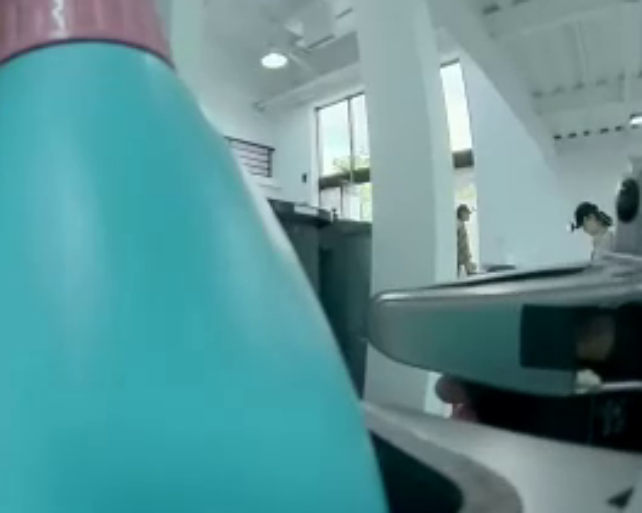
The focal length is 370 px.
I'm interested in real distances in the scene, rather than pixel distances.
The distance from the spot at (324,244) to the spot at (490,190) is 5.2 metres.
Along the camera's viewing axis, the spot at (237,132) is 6.9 metres out.
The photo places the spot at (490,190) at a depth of 6.0 metres.
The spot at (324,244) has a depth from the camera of 1.7 metres.
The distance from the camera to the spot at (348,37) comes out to 6.4 metres.
